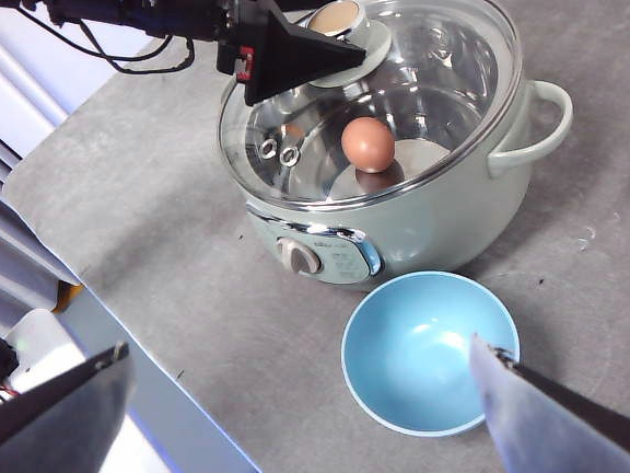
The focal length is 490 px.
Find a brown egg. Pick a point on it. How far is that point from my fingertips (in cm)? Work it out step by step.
Where the fingertips would meet: pixel (307, 356), depth ~ 13.4 cm
Brown egg: pixel (368, 139), depth ~ 42.2 cm
Forward = object depth - fingertip depth = 42.2 - 13.4 = 28.8 cm
Right of the fingertips ~ 5.2 cm
Down from the fingertips ~ -13.0 cm
Total distance = sqrt(forward**2 + right**2 + down**2) = sqrt(28.8**2 + 5.2**2 + (-13.0)**2) = 32.0 cm
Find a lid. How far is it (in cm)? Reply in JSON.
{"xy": [443, 87], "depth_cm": 44.0}
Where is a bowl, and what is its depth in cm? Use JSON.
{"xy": [409, 333], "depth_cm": 39.1}
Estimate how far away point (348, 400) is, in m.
0.396
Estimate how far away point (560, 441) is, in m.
0.097
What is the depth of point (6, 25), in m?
1.112
